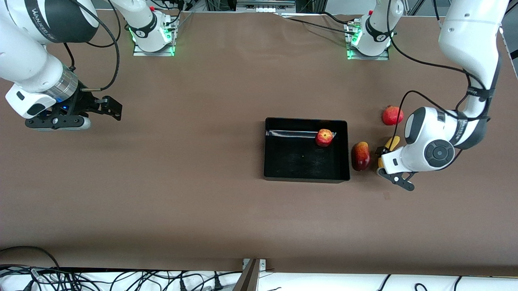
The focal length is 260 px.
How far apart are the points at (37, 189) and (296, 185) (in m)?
1.031
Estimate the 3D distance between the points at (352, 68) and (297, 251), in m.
0.849
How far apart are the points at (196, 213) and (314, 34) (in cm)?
98.9
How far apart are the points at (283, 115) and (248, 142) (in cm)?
19.6
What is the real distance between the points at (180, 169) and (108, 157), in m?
0.308
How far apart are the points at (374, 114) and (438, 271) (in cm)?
64.1
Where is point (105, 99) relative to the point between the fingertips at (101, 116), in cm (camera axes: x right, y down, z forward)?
6.5, -3.2, -9.3
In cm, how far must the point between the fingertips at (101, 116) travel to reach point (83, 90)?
14.7
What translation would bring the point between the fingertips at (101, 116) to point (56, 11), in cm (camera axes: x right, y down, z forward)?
8.4, -15.5, -27.6
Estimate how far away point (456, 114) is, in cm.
69.0
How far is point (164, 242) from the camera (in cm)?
98.8
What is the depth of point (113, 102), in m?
0.672
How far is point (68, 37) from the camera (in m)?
0.501
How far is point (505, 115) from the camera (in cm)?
115.8
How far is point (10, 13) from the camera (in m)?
0.457
